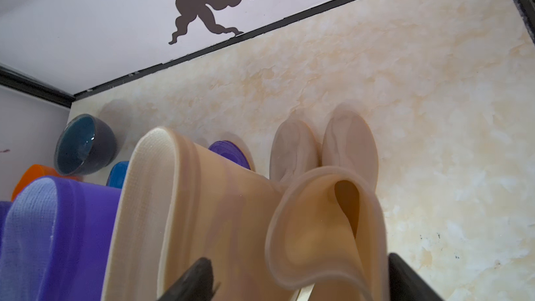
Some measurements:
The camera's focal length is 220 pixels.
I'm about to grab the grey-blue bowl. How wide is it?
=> about 14.2 centimeters
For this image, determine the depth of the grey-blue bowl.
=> about 50.1 centimeters
